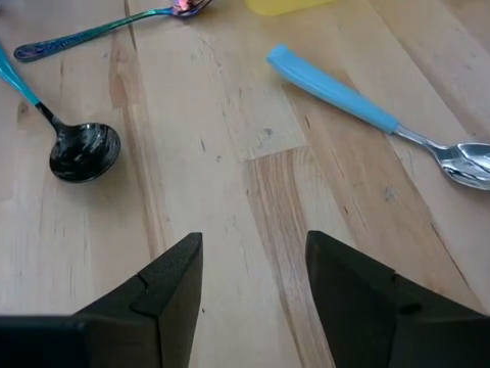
Sorting objects by depth in ascending order, with depth measured from the camera, which comes last, the light-blue-handled spoon at (486, 167) or the iridescent spoon at (33, 51)?
The iridescent spoon.
If I push the blue-handled spoon at (85, 152) from its right side, will it move away from the centre or toward the centre of the photo?
Away from the centre.
Would lifting the light-blue-handled spoon at (486, 167) straight up in the picture leave it on the left side of the image?
No.
Seen from the camera, to align the gripper with the light-blue-handled spoon at (486, 167), should I move the light-blue-handled spoon at (486, 167) right or left?
Left.
Would the light-blue-handled spoon at (486, 167) need a longer hook than the iridescent spoon at (33, 51) to pull it in to the camera?
No.
